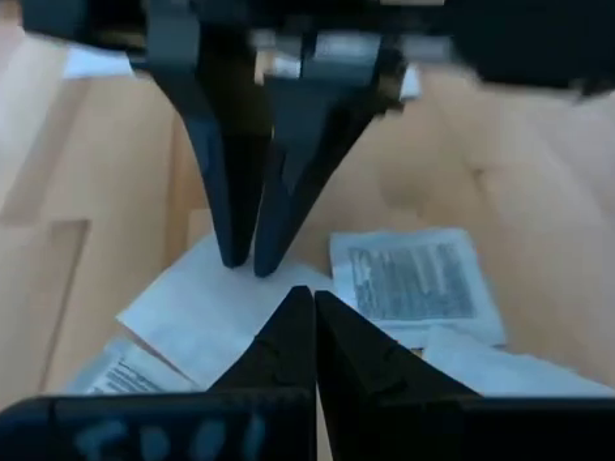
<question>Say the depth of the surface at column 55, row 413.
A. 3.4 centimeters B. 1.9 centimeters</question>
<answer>A</answer>
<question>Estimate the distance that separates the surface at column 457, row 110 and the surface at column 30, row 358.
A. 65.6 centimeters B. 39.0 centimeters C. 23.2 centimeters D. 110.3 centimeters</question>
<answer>C</answer>
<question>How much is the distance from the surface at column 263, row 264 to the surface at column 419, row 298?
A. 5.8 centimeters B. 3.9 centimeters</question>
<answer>A</answer>
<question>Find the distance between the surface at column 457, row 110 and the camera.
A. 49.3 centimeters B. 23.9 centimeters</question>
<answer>B</answer>
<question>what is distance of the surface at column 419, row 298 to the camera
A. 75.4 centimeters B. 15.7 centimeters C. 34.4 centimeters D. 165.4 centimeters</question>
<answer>B</answer>
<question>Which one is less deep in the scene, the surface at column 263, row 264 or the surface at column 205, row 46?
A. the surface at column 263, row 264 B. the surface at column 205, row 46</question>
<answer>B</answer>
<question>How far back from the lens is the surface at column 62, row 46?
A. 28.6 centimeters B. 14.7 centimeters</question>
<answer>A</answer>
